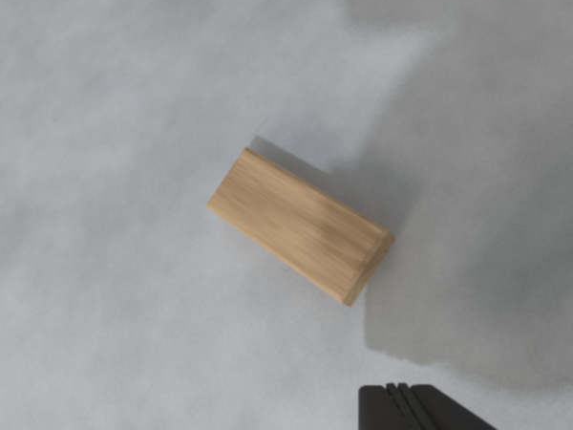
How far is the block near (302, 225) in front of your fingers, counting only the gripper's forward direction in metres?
Close to 0.041 m.

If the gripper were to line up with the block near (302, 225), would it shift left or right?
For the block near (302, 225), it's left.

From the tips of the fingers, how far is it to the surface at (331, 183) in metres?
That's about 0.080 m.

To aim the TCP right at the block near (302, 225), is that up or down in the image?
Shift up, then it points at the block near (302, 225).

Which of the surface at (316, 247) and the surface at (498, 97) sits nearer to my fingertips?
That's the surface at (316, 247).

